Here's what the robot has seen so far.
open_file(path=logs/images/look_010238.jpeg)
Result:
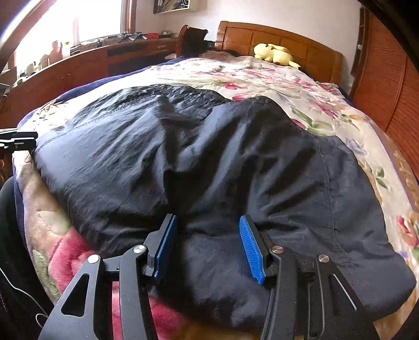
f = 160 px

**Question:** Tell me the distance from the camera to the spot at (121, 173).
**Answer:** approx. 14.0 centimeters

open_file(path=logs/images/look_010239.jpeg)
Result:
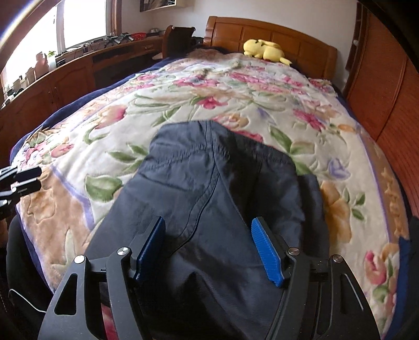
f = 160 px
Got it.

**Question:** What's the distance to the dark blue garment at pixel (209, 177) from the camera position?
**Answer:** approx. 16.5 centimeters

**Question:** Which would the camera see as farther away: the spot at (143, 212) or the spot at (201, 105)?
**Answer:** the spot at (201, 105)

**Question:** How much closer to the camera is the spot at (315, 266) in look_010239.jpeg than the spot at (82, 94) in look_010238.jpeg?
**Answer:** 34.7 centimeters

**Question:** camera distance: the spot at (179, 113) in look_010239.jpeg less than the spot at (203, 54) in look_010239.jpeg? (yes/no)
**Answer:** yes

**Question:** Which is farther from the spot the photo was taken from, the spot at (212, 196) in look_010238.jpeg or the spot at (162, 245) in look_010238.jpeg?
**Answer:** the spot at (212, 196) in look_010238.jpeg

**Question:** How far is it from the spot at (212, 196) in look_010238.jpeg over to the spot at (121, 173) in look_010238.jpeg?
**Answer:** approx. 9.0 centimeters

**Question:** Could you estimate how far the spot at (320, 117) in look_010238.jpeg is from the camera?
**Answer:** approx. 36.2 centimeters

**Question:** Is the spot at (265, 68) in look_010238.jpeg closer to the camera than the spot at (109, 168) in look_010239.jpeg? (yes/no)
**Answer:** no

